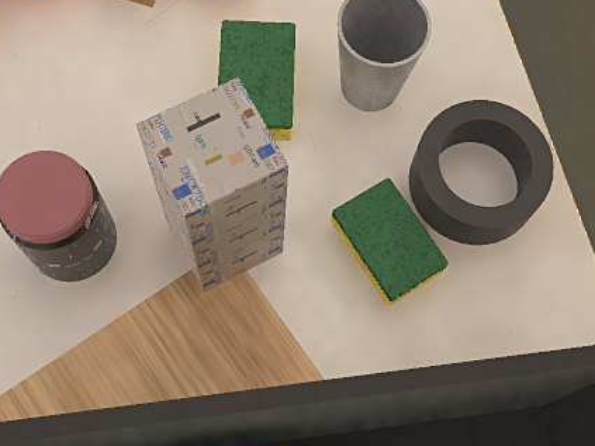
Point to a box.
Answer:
(218, 182)

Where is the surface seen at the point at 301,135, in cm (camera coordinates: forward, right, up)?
(80.4, 0.4, 7.5)

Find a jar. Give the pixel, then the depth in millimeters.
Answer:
[55,215], 653 millimeters

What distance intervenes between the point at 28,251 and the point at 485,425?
0.371m

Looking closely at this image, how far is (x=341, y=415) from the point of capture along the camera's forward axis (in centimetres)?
59.9

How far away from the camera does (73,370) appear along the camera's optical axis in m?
0.734

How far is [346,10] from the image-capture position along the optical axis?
2.407ft

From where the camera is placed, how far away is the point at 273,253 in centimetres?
75.7

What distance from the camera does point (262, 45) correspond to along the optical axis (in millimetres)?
795

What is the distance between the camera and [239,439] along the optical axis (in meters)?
0.662

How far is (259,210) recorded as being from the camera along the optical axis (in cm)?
63.5

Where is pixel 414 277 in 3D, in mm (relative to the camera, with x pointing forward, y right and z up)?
(744, 93, -44)

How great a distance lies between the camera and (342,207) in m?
0.760
